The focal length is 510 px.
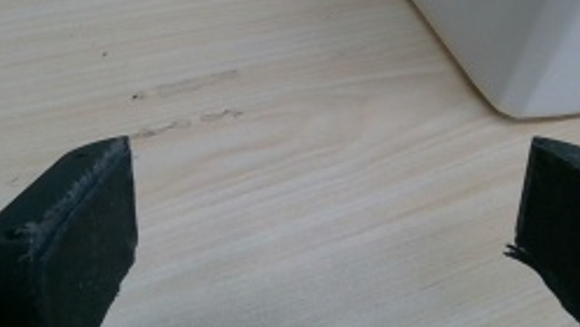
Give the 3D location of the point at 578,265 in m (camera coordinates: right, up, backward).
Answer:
(0.049, -0.017, -0.087)

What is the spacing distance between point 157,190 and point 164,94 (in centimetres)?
5.5

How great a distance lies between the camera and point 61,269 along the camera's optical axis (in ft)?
0.234

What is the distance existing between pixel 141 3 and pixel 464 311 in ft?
0.741

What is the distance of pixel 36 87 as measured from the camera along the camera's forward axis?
0.231 meters

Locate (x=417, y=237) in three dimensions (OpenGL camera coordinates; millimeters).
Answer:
(47, -27, -190)

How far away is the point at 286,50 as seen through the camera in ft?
0.844

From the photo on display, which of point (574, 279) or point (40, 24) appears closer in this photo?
point (574, 279)

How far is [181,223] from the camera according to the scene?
189 mm

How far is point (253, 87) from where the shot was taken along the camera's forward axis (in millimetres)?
238

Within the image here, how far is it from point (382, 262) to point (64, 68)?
0.173 m

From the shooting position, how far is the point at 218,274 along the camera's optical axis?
177 mm

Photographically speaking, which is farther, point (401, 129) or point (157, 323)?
point (401, 129)

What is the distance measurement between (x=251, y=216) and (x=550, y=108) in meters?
0.138

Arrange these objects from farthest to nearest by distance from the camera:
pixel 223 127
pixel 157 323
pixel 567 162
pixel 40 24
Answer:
pixel 40 24, pixel 223 127, pixel 157 323, pixel 567 162

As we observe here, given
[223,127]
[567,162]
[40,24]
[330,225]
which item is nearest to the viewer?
[567,162]

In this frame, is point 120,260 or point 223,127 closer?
point 120,260

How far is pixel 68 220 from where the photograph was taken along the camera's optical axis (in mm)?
73

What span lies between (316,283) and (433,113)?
10.2cm

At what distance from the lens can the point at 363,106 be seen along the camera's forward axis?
233 millimetres

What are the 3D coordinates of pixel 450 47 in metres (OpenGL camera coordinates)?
(0.080, 0.058, -0.253)

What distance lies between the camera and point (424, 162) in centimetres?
21.3

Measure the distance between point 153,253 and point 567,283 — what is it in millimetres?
132
